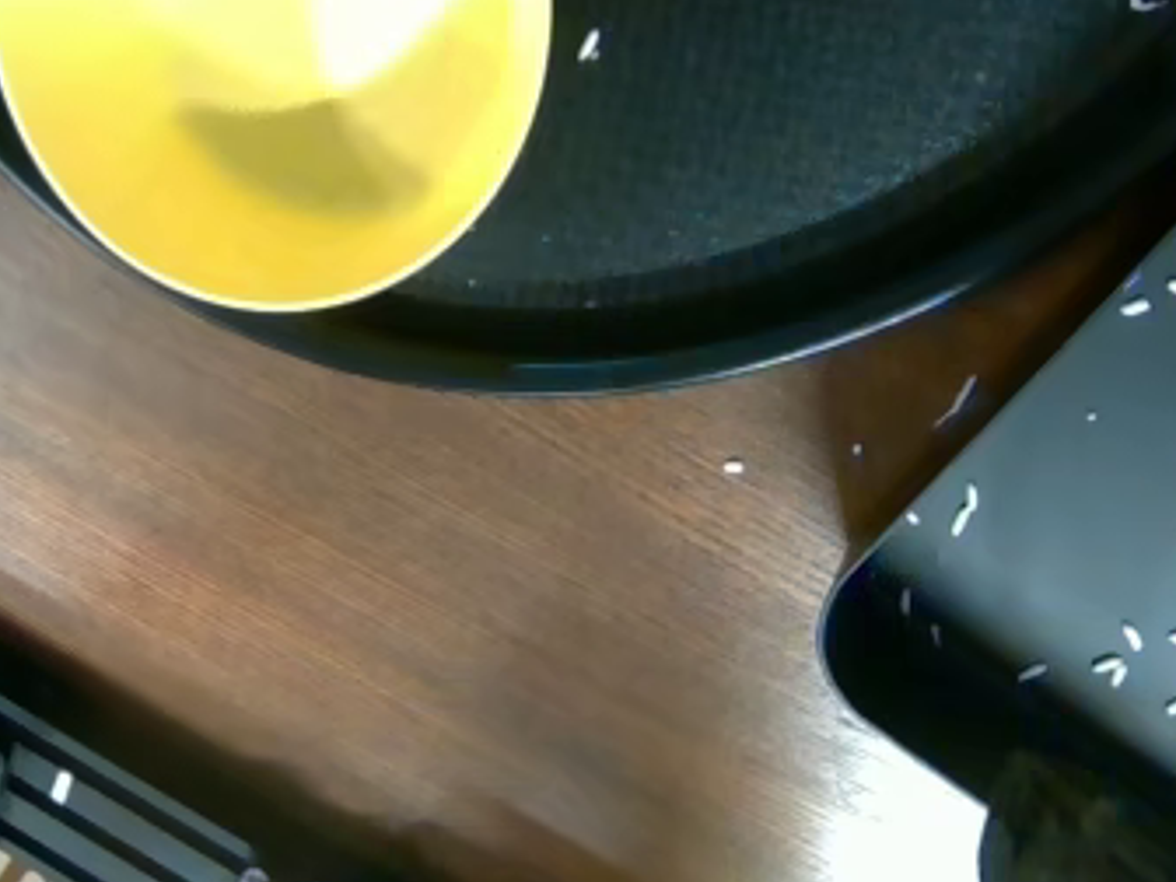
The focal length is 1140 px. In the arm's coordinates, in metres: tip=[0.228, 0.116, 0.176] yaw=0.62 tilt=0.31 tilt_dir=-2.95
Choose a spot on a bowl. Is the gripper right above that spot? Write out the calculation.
Bowl: pixel (274, 22)
Where the gripper would land: (656, 323)
Error right in the image ≈ -0.091 m
Error up in the image ≈ 0.065 m
Image right, in the arm's axes = (cos(yaw), sin(yaw)) = (cos(0.62), sin(0.62)) = (0.814, 0.581)
Image up, in the arm's axes = (-sin(yaw), cos(yaw)) = (-0.581, 0.814)
Move = error right × image right + error up × image up = -0.091 × (0.814, 0.581) + 0.065 × (-0.581, 0.814) = (-0.112, 0.000) m
Goal = tip + move = (0.228, 0.116) + (-0.112, 0.000) = (0.116, 0.116) m
Length of the move = √((-0.112)² + 0.000²) = 0.112 m
Lined up (within 0.02 m)? 0.112 ≥ 0.02, so no
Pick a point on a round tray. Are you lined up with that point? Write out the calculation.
Round tray: pixel (901, 82)
Where the gripper would land: (656, 323)
Error right in the image ≈ 0.046 m
Error up in the image ≈ 0.053 m
Image right, in the arm's axes = (cos(yaw), sin(yaw)) = (cos(0.62), sin(0.62)) = (0.814, 0.581)
Image up, in the arm's axes = (-sin(yaw), cos(yaw)) = (-0.581, 0.814)
Move = error right × image right + error up × image up = 0.046 × (0.814, 0.581) + 0.053 × (-0.581, 0.814) = (0.007, 0.070) m
Goal = tip + move = (0.228, 0.116) + (0.007, 0.070) = (0.235, 0.186) m
Length of the move = √(0.007² + 0.070²) = 0.070 m
Lined up (within 0.02 m)? 0.070 ≥ 0.02, so no
